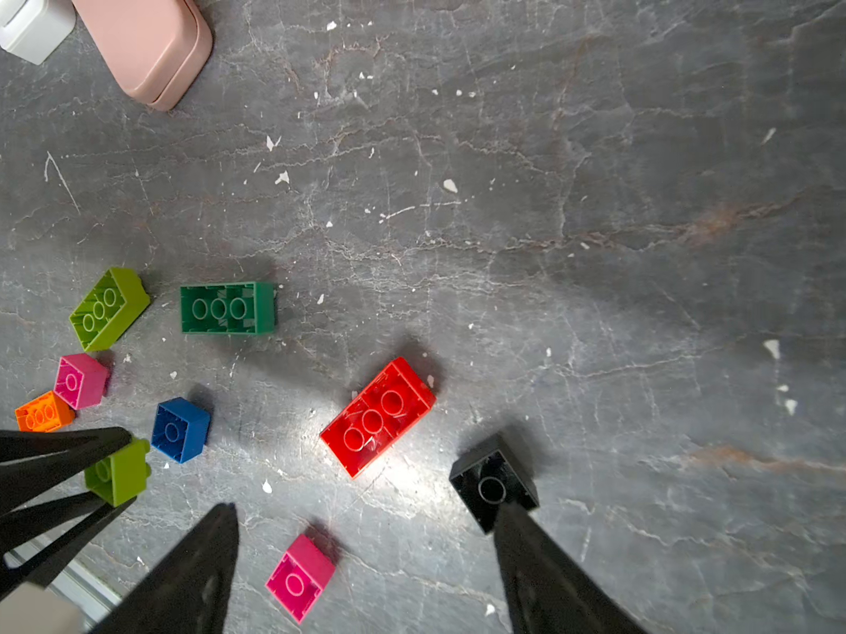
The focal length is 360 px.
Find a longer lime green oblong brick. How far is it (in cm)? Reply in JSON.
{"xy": [117, 300], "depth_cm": 27.6}
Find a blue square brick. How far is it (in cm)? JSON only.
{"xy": [181, 419], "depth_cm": 26.3}
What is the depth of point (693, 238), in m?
0.167
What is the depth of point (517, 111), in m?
0.190
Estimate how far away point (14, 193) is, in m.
0.346
